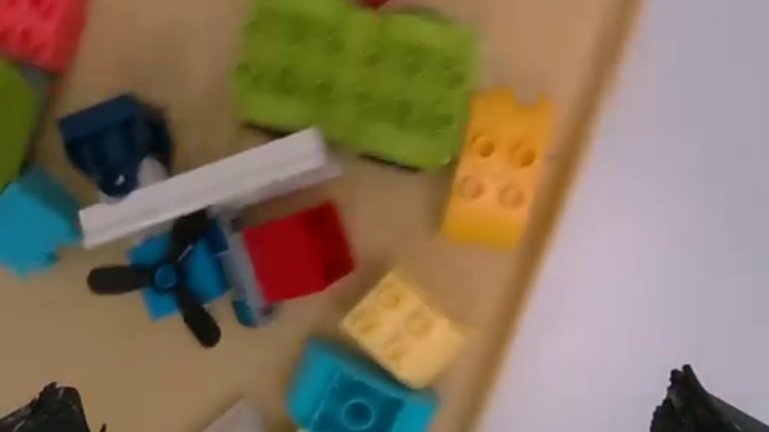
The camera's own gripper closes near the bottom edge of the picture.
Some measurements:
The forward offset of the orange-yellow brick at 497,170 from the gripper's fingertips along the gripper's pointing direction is 0.15 metres.
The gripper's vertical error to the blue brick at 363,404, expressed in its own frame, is 0.11 metres down.
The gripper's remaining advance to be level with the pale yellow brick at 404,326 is 0.12 metres.
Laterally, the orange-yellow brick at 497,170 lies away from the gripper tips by 0.05 metres right.
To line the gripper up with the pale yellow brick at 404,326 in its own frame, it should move 0.02 metres right and 0.08 metres down.
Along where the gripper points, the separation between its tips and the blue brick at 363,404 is 0.11 metres.
